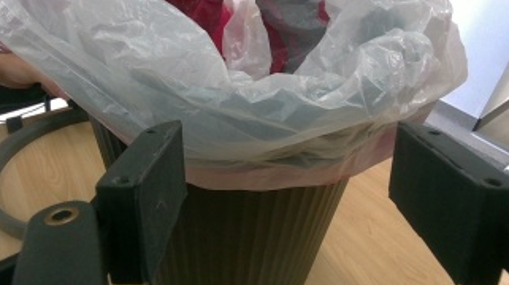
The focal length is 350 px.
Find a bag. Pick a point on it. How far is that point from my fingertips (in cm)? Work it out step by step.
Where the fingertips would meet: pixel (285, 144), depth ~ 11.2 cm
Bag: pixel (289, 129), depth ~ 13.6 cm
Forward = object depth - fingertip depth = 13.6 - 11.2 = 2.4 cm
Right of the fingertips ~ 0.4 cm
Down from the fingertips ~ -0.5 cm
Distance = sqrt(forward**2 + right**2 + down**2) = sqrt(2.4**2 + 0.4**2 + (-0.5)**2) = 2.5 cm
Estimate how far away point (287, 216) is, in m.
0.226
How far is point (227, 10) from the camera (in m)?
0.270
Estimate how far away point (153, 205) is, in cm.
7.6
